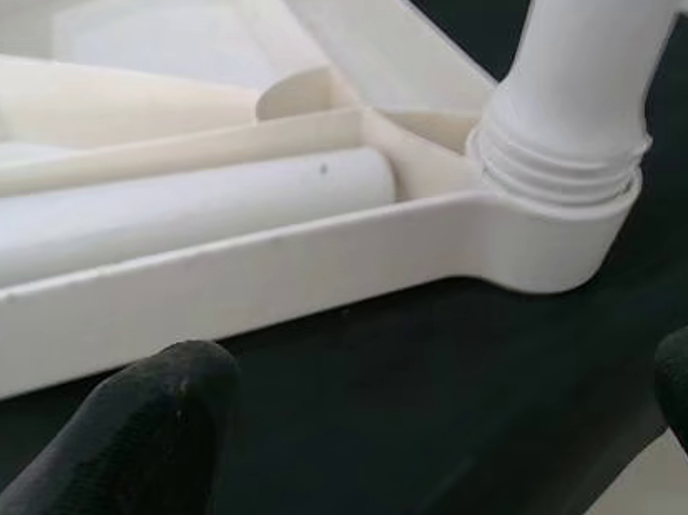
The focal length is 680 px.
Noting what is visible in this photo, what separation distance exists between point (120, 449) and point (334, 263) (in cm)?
11.3

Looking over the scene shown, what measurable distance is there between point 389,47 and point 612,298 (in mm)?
153

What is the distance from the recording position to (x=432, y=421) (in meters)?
0.18

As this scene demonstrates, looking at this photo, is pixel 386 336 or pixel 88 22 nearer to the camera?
pixel 386 336

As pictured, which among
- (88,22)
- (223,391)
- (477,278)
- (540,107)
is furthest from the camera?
(88,22)

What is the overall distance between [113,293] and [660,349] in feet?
0.38

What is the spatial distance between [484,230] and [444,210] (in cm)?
1.6

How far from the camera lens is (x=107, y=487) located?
6.7 centimetres

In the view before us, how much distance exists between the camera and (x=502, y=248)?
7.66 inches

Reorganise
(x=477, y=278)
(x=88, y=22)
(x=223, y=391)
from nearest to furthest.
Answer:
(x=223, y=391)
(x=477, y=278)
(x=88, y=22)

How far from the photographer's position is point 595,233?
190 mm

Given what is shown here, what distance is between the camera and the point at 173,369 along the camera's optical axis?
85 mm

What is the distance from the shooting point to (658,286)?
22.3cm

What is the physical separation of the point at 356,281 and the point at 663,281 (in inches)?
4.54

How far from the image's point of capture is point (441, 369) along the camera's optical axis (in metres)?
0.19

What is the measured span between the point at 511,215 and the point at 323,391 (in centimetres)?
7.2

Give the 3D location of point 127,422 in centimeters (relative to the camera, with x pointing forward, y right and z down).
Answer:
(7.3, -2.3, 1.8)

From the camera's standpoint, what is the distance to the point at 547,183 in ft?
0.59

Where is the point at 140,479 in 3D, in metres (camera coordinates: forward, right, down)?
(0.072, -0.021, 0.023)

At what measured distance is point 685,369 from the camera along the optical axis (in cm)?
8.4

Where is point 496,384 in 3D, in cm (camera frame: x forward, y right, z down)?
(19.3, 4.5, 3.8)

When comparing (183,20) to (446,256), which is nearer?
(446,256)

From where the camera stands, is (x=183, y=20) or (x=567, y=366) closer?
(x=567, y=366)
